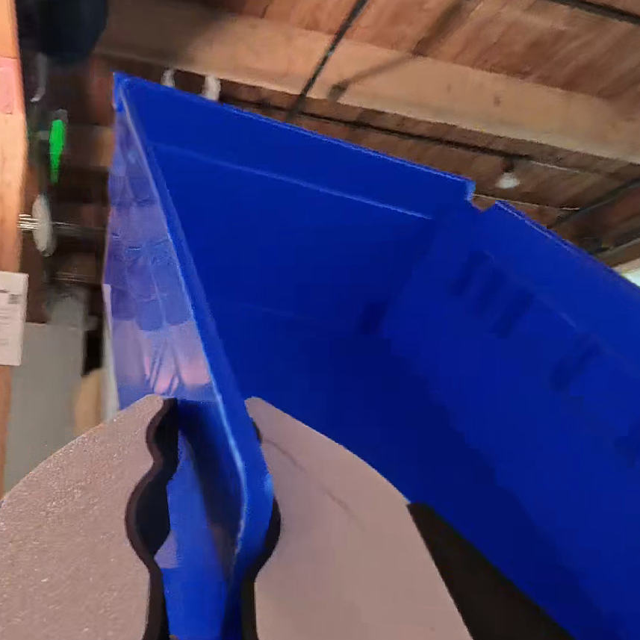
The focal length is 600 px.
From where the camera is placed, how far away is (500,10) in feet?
12.363

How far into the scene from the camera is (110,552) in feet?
0.250

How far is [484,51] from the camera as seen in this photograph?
13.214 feet

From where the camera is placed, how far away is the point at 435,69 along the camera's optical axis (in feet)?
13.291

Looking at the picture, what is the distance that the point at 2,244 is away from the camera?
2.715m

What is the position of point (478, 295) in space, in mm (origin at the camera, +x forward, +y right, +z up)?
(350, 78, 7)

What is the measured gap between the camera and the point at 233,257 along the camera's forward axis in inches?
13.80

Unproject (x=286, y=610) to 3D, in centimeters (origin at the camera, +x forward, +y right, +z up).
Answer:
(7.1, -0.4, -3.7)

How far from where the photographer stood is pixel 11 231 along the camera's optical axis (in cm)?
274.8

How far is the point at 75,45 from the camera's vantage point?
9.205ft

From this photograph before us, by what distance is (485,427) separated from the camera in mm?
319
